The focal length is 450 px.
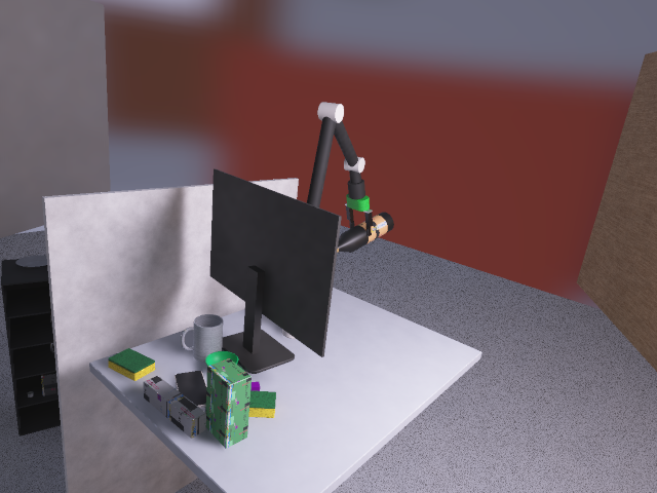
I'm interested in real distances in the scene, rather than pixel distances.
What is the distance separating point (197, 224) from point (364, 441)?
3.238ft

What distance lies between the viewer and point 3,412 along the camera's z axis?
2.327m

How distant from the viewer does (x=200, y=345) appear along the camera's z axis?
4.351 ft

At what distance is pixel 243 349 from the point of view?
1411 millimetres

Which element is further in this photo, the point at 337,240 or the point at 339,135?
the point at 339,135

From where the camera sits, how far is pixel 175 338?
1447 mm

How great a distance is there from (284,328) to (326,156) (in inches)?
21.50

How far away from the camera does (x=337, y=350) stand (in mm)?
1486

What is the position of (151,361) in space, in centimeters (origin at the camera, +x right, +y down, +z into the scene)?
(-49.4, 31.9, 126.3)

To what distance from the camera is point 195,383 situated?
4.023 feet

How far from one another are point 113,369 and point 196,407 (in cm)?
33.5

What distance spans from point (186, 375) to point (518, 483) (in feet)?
6.134

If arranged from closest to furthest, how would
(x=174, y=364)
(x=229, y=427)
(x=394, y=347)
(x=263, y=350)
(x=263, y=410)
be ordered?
(x=229, y=427) → (x=263, y=410) → (x=174, y=364) → (x=263, y=350) → (x=394, y=347)

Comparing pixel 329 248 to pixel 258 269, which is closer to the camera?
pixel 329 248

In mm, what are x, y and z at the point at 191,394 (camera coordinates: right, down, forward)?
(-357, 386, 1180)

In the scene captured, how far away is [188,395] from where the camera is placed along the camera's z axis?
46.23 inches

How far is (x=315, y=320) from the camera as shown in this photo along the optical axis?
1.175m
